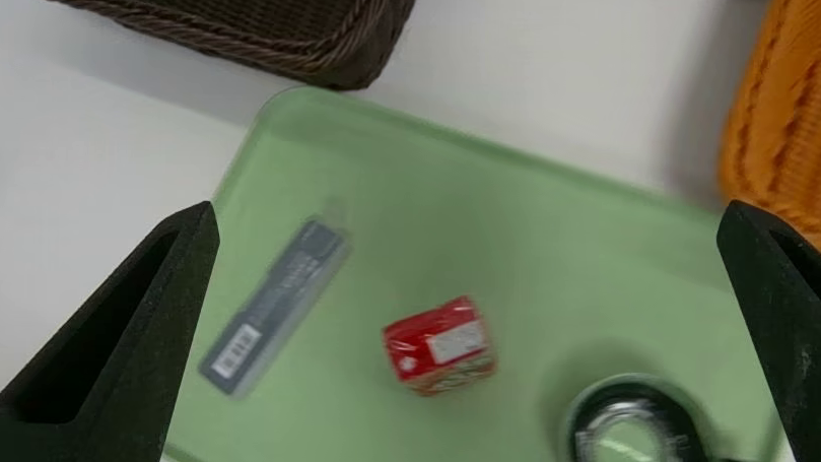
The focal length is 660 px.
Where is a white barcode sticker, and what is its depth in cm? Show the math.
Location: (460, 341)
Edges: (431, 352), (483, 333)
Apparent size = sqrt((483 - 431)**2 + (352 - 333)**2) = 55 px
Physical size ~ 2.6 cm
Depth = focal length * physical size / apparent size = 660 * 2.6 / 55 = 31.2 cm
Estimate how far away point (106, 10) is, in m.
0.43
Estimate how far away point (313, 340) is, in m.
0.42
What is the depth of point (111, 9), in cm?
42.6
